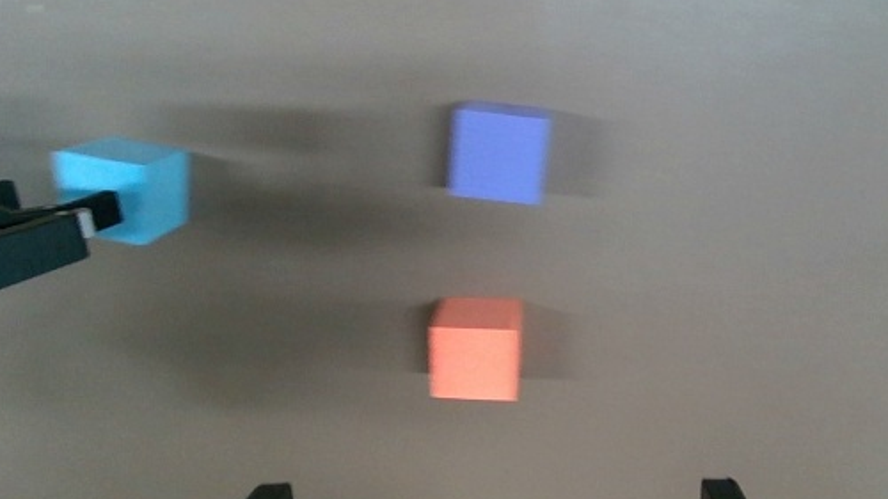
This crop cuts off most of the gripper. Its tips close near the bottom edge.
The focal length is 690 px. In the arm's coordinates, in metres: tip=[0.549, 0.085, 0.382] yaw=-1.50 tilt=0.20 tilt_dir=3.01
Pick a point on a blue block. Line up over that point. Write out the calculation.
Blue block: pixel (123, 190)
Going straight down, the gripper lands at: (545, 167)
Gap right in the picture ≈ -0.295 m
Gap up in the picture ≈ -0.003 m
Picture right, in the arm's axes = (cos(yaw), sin(yaw)) = (cos(-1.50), sin(-1.50)) = (0.071, -0.997)
Picture up, in the arm's axes = (-sin(yaw), cos(yaw)) = (0.997, 0.071)
Move = gap right × picture right + gap up × picture up = -0.295 × (0.071, -0.997) + (-0.003) × (0.997, 0.071) = (-0.024, 0.294) m
Target = tip + move = (0.549, 0.085) + (-0.024, 0.294) = (0.525, 0.379) m
Length of the move = √((-0.024)² + 0.294²) = 0.295 m
Already lined up (within 0.02 m)? 0.295 ≥ 0.02, so no
